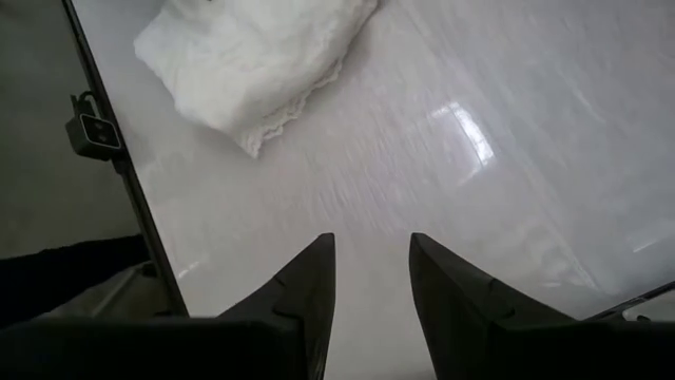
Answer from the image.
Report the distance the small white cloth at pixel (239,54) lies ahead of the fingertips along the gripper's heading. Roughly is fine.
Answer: 35 cm
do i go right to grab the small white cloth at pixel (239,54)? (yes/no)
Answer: no
